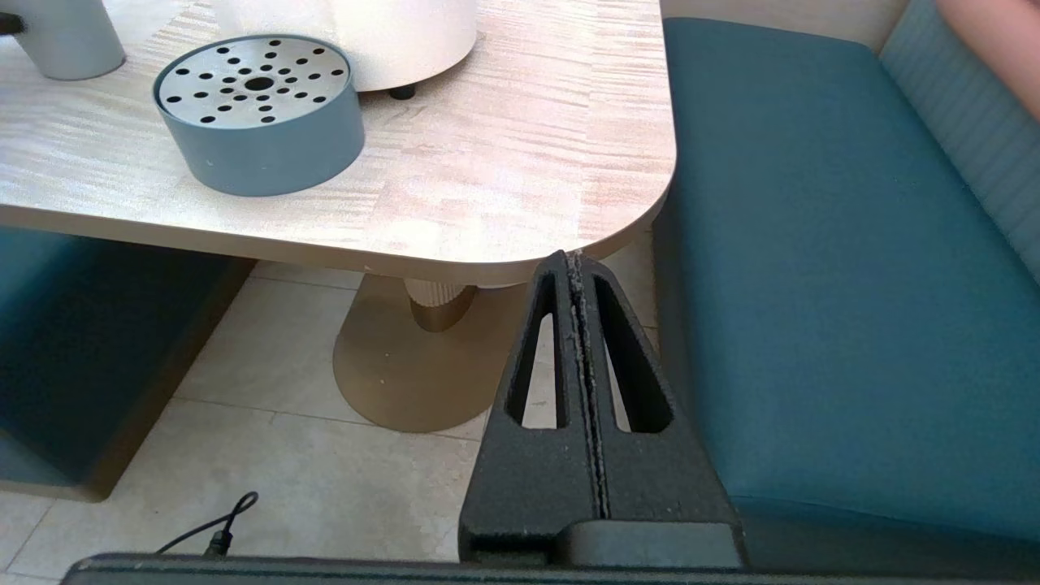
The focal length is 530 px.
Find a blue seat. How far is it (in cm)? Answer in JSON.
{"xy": [812, 285], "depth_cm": 67.5}
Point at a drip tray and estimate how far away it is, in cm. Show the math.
Pixel: (259, 114)
Edge pixels: (171, 134), (356, 95)
Span in pixels = √((356 − 171)² + (134 − 95)²) = 189 px
Physical span ≈ 11.2 cm
Distance from the camera = focal length × physical span / span in pixels = 530 × 11.2 / 189 = 31.4 cm
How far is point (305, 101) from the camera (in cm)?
32.6
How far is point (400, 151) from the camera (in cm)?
37.9
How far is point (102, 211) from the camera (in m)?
0.332
